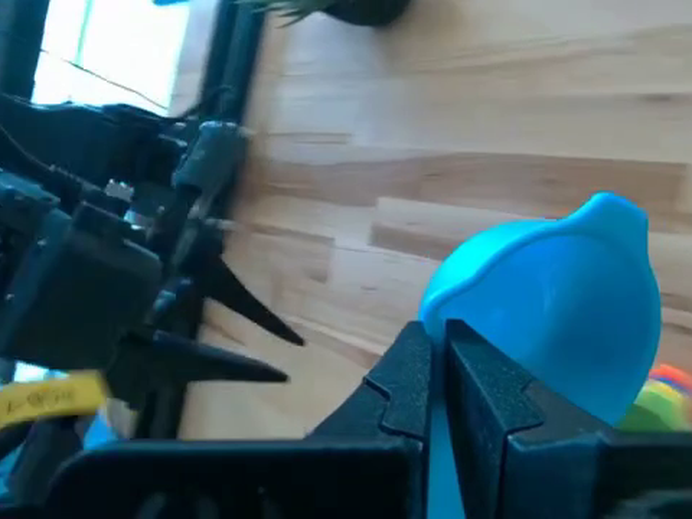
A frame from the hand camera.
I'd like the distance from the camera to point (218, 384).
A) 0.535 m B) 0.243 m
A
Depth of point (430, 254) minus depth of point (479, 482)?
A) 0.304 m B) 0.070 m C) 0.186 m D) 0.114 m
A
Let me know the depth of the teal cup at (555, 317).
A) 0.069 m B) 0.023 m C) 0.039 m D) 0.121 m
D
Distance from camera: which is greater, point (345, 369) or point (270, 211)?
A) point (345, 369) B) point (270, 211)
B
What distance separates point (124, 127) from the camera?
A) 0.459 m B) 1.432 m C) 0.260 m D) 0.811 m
A
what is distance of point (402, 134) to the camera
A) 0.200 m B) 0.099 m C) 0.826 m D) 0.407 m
D
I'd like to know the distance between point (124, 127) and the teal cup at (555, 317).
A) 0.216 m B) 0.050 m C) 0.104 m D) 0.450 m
D
